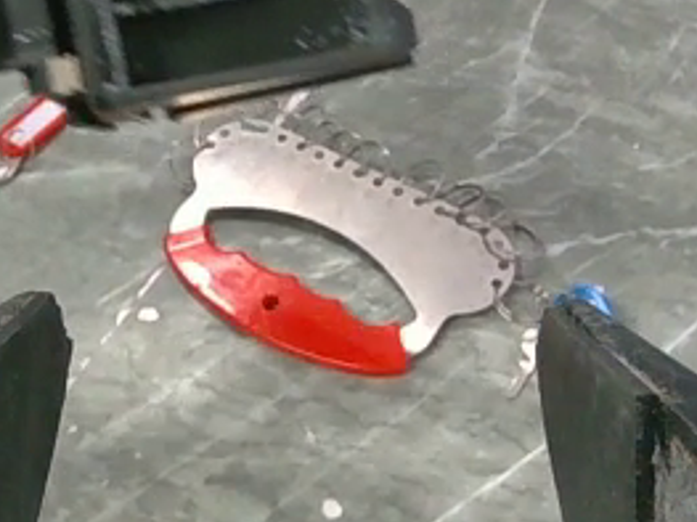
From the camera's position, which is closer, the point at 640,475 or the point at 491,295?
the point at 640,475

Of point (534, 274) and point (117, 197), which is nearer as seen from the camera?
point (534, 274)

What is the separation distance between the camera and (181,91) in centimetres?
26.0

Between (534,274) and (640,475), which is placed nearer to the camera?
(640,475)

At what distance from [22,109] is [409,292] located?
21.7 cm

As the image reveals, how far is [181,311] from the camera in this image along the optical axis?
0.420 meters

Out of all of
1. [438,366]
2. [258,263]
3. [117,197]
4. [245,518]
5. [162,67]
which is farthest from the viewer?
[117,197]

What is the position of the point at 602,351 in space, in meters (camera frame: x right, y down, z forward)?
(0.029, 0.010, 0.119)

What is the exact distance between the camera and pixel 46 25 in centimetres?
25.1

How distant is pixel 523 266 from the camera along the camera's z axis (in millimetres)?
414

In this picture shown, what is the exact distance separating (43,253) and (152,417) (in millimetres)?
98

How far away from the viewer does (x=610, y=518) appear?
11.5 cm

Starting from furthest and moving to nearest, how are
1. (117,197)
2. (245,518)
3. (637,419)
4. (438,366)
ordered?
(117,197) > (438,366) > (245,518) > (637,419)

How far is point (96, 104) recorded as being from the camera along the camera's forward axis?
25.4 centimetres

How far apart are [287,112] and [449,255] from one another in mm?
111

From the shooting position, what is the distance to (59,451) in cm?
39.2

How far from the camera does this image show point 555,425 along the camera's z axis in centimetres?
14.4

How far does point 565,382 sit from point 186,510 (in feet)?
0.861

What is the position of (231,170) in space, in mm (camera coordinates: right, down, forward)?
(-51, -40, 455)

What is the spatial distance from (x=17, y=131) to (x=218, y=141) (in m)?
0.096

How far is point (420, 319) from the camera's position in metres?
0.402

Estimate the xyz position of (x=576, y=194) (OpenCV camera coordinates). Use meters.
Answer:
(0.094, -0.028, 0.429)

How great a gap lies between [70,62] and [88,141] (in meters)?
0.227
